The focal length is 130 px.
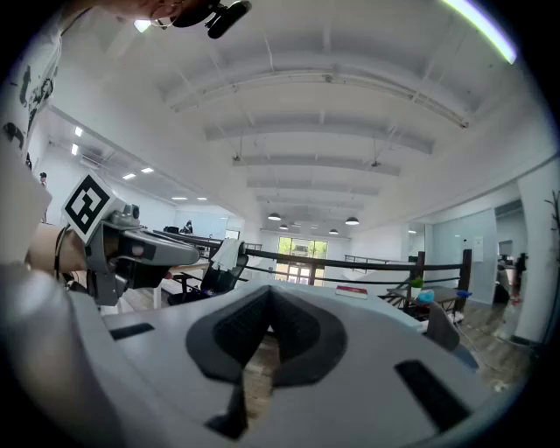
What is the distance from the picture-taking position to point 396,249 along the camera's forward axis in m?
3.559

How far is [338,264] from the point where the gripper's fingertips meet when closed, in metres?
1.627

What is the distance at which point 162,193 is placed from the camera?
517.2cm

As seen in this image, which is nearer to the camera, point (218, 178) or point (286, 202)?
point (218, 178)

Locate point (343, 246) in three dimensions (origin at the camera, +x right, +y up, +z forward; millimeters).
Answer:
(3602, -1223, 6389)

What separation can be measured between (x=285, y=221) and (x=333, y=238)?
9.059 feet

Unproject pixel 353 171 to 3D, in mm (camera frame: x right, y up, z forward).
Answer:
(2707, 1775, 3936)

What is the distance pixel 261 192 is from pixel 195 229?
141.87 inches

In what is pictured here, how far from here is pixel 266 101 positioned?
81.73 inches

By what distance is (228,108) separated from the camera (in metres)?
2.228

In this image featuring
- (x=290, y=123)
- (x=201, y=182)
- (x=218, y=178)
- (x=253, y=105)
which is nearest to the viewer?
(x=253, y=105)

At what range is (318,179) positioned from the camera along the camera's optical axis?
488.2 cm

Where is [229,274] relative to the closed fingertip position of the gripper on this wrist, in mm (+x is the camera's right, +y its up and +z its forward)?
(-505, -533, 1301)

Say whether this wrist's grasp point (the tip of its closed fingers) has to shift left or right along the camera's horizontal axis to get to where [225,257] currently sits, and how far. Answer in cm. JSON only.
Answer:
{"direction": "left", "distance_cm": 57.7}

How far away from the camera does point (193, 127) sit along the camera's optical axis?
8.453ft

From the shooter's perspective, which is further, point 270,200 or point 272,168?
point 270,200

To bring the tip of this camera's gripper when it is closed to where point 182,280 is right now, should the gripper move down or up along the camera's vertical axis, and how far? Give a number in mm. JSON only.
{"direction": "down", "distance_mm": 584}

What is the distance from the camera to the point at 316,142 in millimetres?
3134

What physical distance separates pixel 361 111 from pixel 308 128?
119.1 centimetres

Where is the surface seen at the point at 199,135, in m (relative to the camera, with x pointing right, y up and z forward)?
(-1.985, 2.314, 2.814)

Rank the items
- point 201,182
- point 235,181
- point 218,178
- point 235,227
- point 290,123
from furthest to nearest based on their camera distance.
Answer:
point 235,227, point 235,181, point 218,178, point 201,182, point 290,123

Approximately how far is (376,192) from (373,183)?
27.95 inches

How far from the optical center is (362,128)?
2256 mm

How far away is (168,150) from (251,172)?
3.047 metres

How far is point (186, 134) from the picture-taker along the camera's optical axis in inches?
99.50

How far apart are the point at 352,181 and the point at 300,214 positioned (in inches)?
126.28

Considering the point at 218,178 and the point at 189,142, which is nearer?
the point at 189,142
